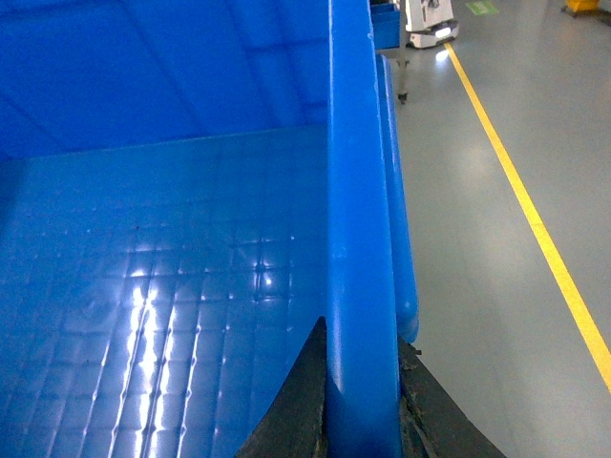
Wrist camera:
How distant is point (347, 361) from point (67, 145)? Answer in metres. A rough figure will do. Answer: approximately 0.38 m
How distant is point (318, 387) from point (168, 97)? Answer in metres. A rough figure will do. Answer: approximately 0.29 m
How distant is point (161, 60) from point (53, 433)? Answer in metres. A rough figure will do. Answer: approximately 0.26 m
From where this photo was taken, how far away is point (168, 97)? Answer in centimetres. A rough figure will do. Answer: approximately 30 cm
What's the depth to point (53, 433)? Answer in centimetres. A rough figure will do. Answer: approximately 25 cm
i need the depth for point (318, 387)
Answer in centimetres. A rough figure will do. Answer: approximately 7 cm
